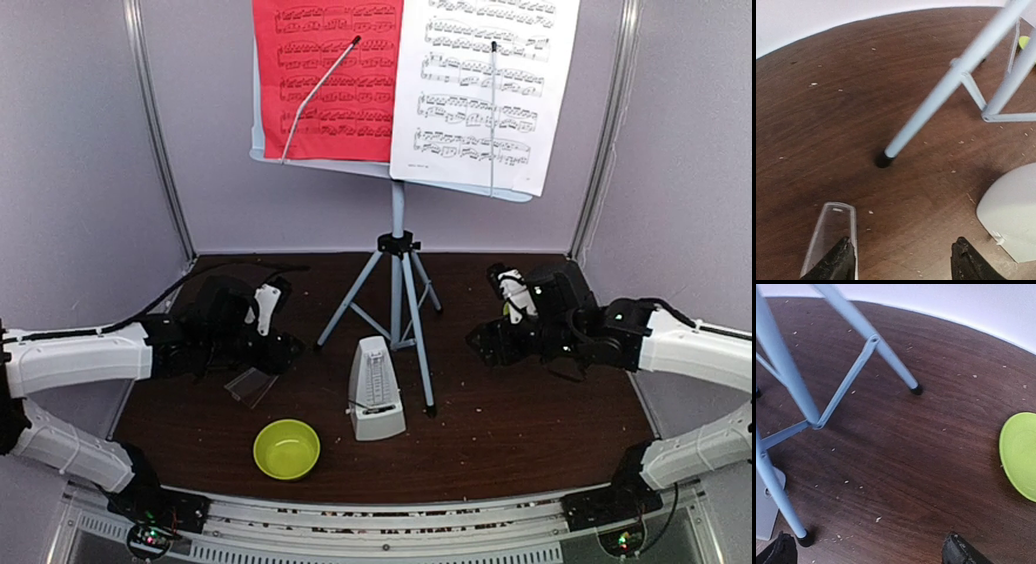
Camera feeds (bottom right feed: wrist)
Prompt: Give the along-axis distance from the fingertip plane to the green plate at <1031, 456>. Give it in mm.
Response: 162

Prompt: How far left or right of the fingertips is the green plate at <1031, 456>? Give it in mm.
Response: right by 262

